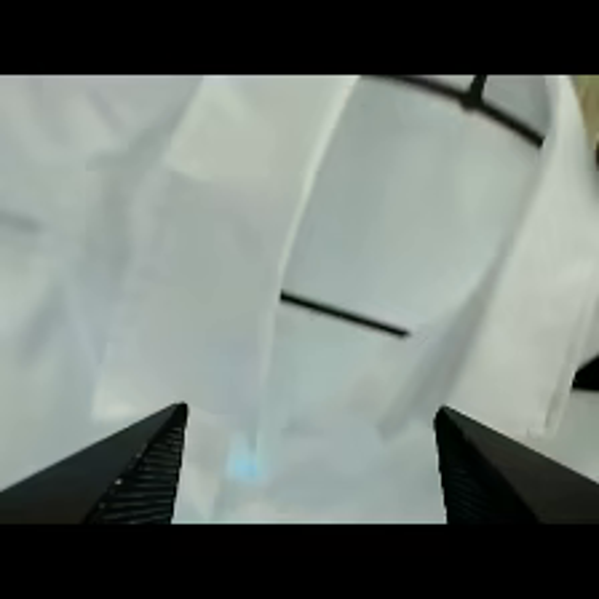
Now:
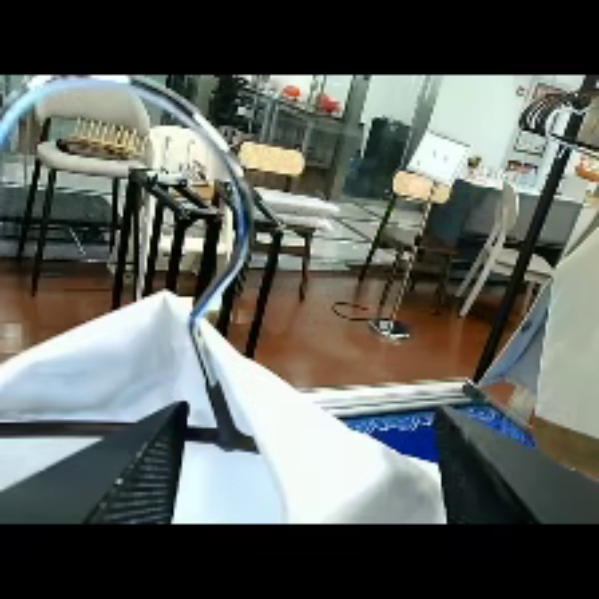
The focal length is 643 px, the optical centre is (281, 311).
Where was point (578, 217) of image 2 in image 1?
out of view
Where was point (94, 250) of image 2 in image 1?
out of view
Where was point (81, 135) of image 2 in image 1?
out of view
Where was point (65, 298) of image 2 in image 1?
out of view
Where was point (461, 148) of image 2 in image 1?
out of view
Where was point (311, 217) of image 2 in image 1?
out of view
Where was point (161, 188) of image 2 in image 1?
out of view
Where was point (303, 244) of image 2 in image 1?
out of view
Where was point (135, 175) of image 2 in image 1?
out of view
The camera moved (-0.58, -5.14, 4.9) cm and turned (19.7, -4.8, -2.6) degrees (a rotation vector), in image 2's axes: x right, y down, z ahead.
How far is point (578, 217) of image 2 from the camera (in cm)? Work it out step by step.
Same point in image 1: out of view, so can't triangulate
Depth by eye ≈ 414.2 cm
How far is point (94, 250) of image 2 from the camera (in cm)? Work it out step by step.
Same point in image 1: out of view, so can't triangulate
Depth by eye ≈ 312.3 cm
